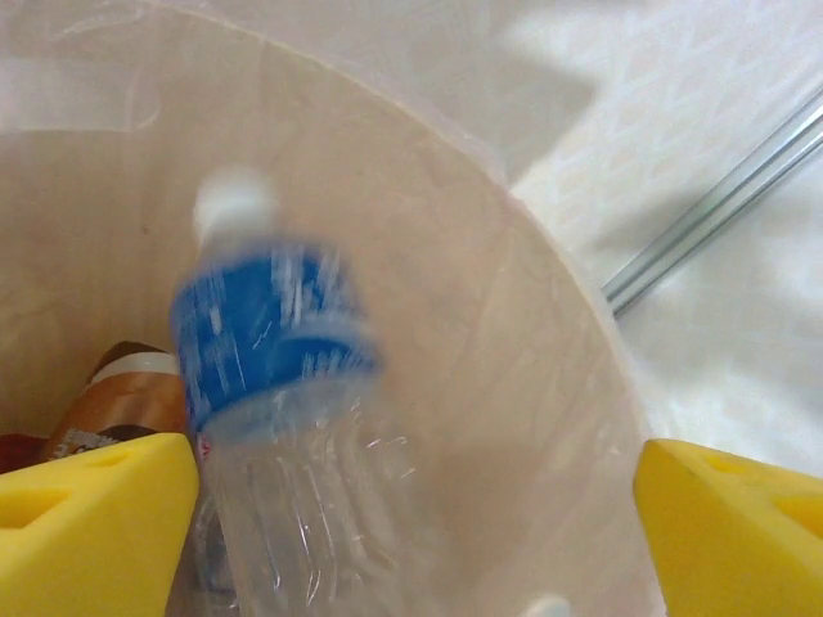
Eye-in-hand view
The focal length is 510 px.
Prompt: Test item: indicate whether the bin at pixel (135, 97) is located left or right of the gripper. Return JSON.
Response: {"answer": "left"}

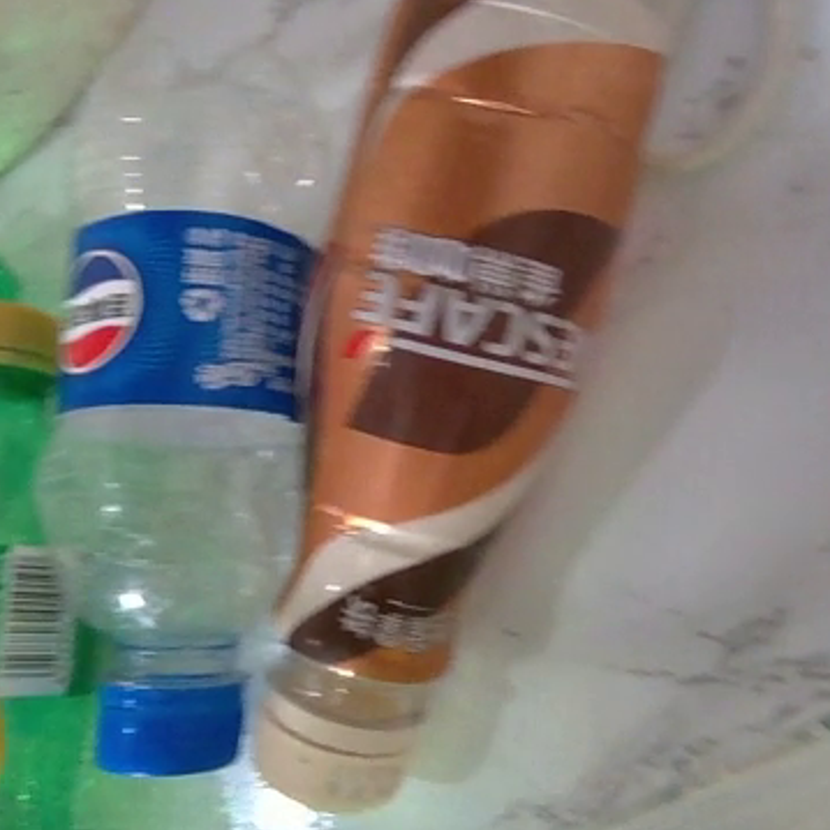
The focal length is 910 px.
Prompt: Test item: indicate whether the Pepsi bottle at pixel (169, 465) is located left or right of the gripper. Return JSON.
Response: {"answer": "left"}

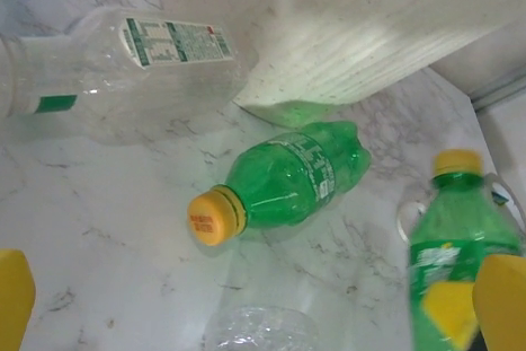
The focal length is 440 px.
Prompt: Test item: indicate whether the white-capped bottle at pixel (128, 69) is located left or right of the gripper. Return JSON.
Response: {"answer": "left"}

